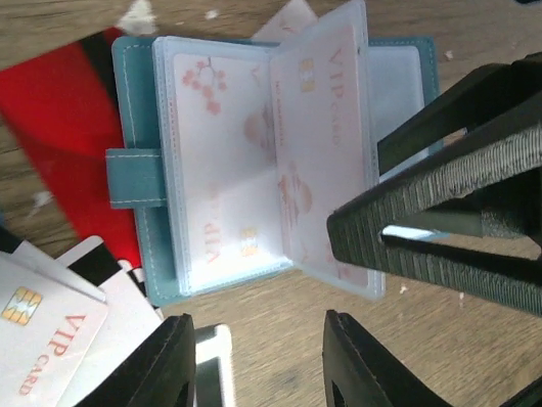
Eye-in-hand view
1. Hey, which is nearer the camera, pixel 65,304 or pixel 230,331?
pixel 65,304
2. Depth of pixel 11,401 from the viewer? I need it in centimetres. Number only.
13.5
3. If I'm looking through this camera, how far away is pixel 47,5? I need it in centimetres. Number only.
13.9
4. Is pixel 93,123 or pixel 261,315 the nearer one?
pixel 93,123
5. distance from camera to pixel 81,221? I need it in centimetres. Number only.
14.7
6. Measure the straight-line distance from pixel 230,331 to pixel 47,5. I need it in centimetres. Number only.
14.8
